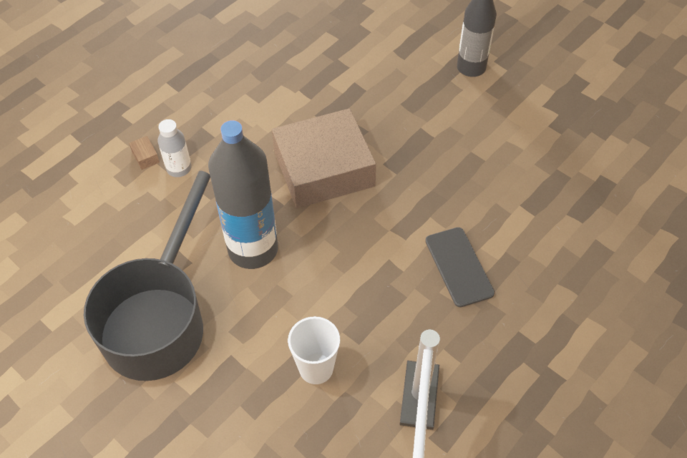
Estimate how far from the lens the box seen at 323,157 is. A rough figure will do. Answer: approximately 1.4m
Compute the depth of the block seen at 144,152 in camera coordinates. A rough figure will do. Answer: approximately 1.5m
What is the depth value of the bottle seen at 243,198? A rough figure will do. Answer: approximately 1.2m
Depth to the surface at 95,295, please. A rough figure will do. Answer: approximately 1.3m
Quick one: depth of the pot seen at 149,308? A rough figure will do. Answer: approximately 1.3m
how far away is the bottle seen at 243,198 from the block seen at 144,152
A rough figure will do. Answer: approximately 0.4m
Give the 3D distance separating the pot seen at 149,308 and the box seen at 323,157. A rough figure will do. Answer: approximately 0.4m
